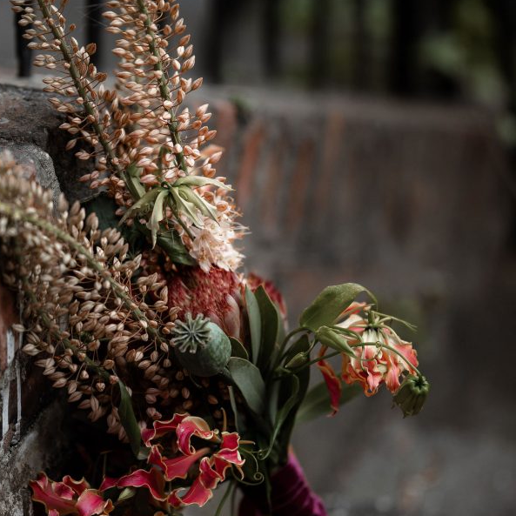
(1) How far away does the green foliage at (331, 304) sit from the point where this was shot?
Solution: That's 100.4 centimetres.
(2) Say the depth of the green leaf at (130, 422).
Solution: Depth: 97.3 centimetres.
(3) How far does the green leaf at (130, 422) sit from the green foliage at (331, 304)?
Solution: Close to 16.5 centimetres.
